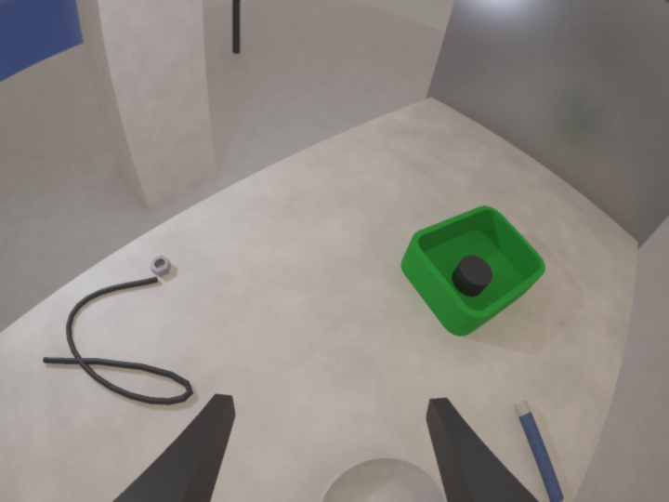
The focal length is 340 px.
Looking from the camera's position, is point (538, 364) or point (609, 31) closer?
point (538, 364)

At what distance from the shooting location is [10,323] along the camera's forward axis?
807mm

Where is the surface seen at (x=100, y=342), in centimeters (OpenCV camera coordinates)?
(-22.5, 8.8, 26.8)

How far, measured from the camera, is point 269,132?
1622 millimetres

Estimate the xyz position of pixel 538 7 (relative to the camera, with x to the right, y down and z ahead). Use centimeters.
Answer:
(35.4, -42.2, 41.1)

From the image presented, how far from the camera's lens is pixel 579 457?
24.4 centimetres

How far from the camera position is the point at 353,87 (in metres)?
2.084

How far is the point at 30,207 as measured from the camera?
3.711ft

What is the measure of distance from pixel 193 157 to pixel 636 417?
2.051m

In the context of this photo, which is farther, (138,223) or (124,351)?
(138,223)

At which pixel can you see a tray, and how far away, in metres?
(462,241), 0.406 metres

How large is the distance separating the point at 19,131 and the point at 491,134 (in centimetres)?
265.4

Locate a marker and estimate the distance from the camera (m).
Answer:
(539, 452), 0.240 m

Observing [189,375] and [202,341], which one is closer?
[189,375]

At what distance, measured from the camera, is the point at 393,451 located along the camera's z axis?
0.249m

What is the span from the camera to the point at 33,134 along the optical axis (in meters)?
1.484

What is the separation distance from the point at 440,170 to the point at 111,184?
4.606 ft

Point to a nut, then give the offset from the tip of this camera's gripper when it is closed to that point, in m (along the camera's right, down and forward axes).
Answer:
(159, 262), offset (-0.184, -0.046, 0.213)

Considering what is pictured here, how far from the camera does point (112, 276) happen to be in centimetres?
31.4

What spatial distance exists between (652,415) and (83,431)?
5.797ft

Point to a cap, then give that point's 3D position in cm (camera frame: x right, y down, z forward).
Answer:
[471,275], at (14.6, 2.6, 34.3)
